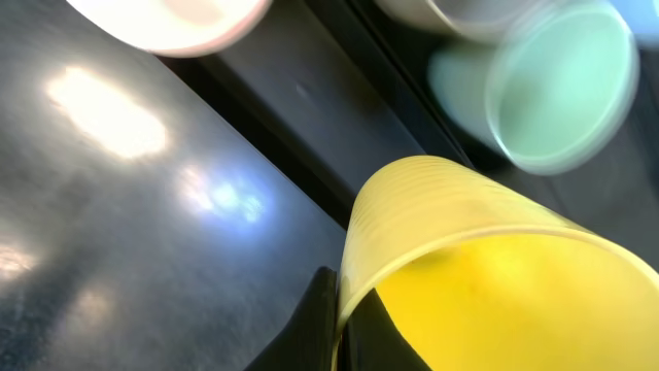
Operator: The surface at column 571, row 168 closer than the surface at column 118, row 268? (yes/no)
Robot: No.
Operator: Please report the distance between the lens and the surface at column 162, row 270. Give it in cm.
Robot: 24.6
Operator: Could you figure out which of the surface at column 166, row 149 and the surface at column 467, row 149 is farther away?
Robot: surface at column 467, row 149
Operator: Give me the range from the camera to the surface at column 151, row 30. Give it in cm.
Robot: 11.9
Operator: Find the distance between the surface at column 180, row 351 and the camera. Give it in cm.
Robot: 27.5
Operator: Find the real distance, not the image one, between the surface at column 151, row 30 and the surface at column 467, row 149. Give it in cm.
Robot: 23.1
